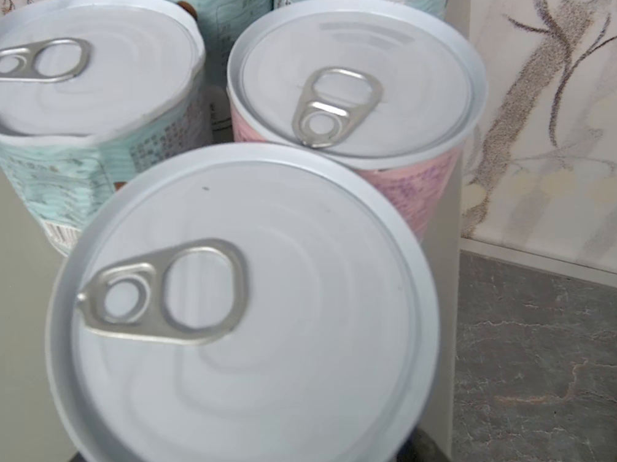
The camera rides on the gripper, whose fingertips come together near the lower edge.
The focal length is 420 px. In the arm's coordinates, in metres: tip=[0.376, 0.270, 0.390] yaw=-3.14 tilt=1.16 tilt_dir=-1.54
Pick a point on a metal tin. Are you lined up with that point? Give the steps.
Metal tin: at (238, 423)
Spot straight below the gripper: (251, 456)
Offset right in the picture ≈ -0.001 m
Offset up in the picture ≈ -0.001 m
Picture right, in the arm's axes = (cos(yaw), sin(yaw)) = (cos(-3.14), sin(-3.14)) = (-1.000, -0.002)
Picture up, in the arm's axes = (-sin(yaw), cos(yaw)) = (0.002, -1.000)
Move = offset right × picture right + offset up × picture up = -0.001 × (-1.000, -0.002) + (-0.001) × (0.002, -1.000) = (0.001, 0.001) m
New position = tip + move = (0.376, 0.270) + (0.001, 0.001) = (0.377, 0.271) m
Distance to move = √(0.001² + 0.001²) = 0.001 m
Lined up (within 0.02 m)? 0.001 < 0.02, so yes
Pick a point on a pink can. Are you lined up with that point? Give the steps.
Pink can: at (357, 81)
Spot straight below the gripper: (251, 456)
Offset right in the picture ≈ 0.034 m
Offset up in the picture ≈ 0.089 m
Picture right, in the arm's axes = (cos(yaw), sin(yaw)) = (cos(-3.14), sin(-3.14)) = (-1.000, -0.002)
Picture up, in the arm's axes = (-sin(yaw), cos(yaw)) = (0.002, -1.000)
Move = offset right × picture right + offset up × picture up = 0.034 × (-1.000, -0.002) + 0.089 × (0.002, -1.000) = (-0.034, -0.089) m
New position = tip + move = (0.376, 0.270) + (-0.034, -0.089) = (0.342, 0.181) m
Distance to move = √((-0.034)² + (-0.089)²) = 0.095 m
Lined up (within 0.02 m)? 0.095 ≥ 0.02, so no
